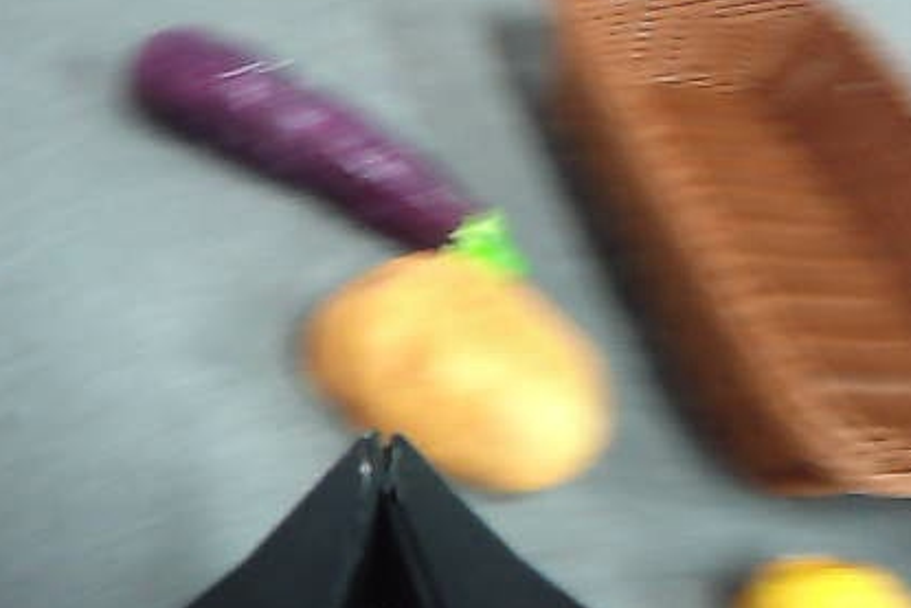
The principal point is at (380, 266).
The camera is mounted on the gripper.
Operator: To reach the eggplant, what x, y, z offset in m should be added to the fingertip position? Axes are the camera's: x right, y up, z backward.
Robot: (-0.029, 0.074, -0.237)
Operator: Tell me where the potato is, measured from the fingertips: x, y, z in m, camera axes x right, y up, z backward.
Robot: (0.024, -0.003, -0.150)
